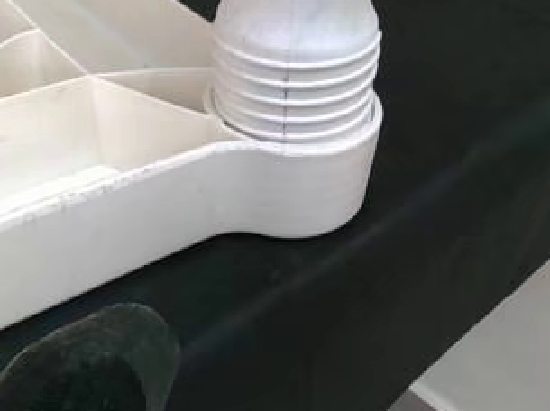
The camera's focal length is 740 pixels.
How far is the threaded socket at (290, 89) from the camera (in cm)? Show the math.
Real size: about 4.9 cm
Edges: (215, 91), (372, 87)
Size in pixels = sqrt((372 - 215)^2 + (91 - 87)^2) = 157 px
Distance from the camera = focal length * real size / size in pixels = 740 * 4.9 / 157 = 23.1 cm
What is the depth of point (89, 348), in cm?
8.0
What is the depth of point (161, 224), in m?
0.23
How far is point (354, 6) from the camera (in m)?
0.22
